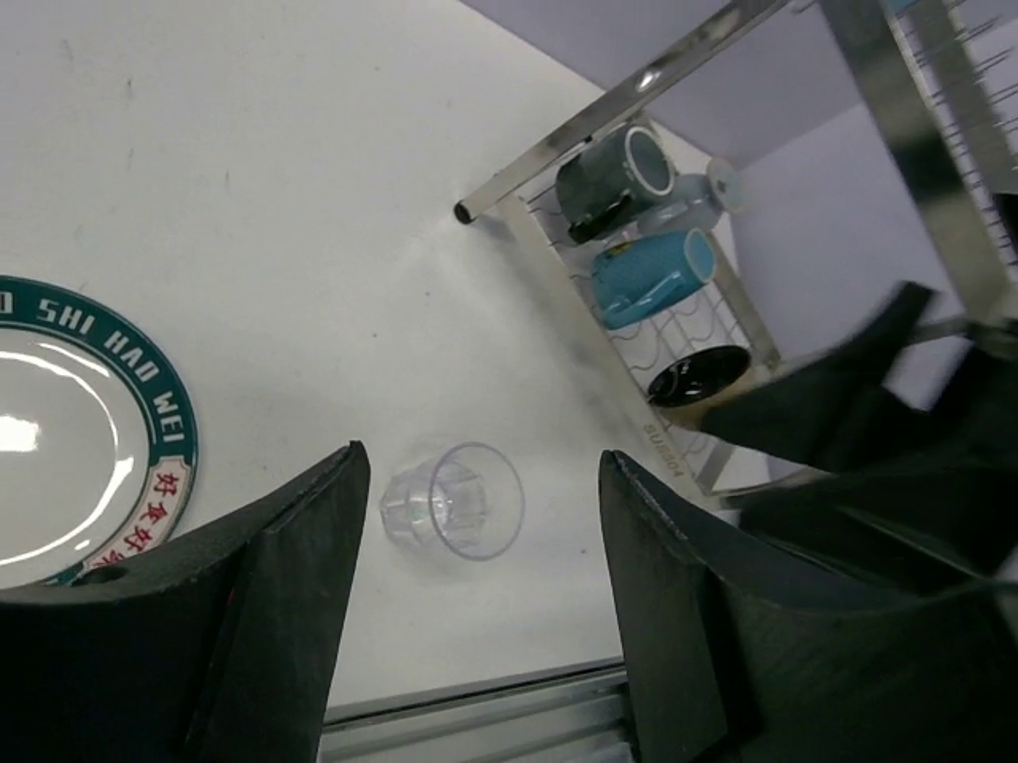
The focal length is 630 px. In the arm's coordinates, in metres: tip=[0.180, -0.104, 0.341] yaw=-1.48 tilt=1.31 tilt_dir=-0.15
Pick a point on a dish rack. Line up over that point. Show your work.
Dish rack: pixel (916, 75)
Going straight down, the gripper lands at: (155, 541)
Offset right in the image ≈ 0.282 m
Offset up in the image ≈ 0.269 m
Image right, in the arm's axes = (cos(yaw), sin(yaw)) = (cos(-1.48), sin(-1.48)) = (0.091, -0.996)
Image up, in the arm's axes = (-sin(yaw), cos(yaw)) = (0.996, 0.091)
Move = offset right * image right + offset up * image up = 0.282 * (0.091, -0.996) + 0.269 * (0.996, 0.091) = (0.294, -0.256) m
Goal = tip + move = (0.180, -0.104) + (0.294, -0.256) = (0.474, -0.360) m
Length of the move = sqrt(0.294^2 + (-0.256)^2) = 0.390 m
Lined up already (within 0.02 m)? 0.390 >= 0.02, so no
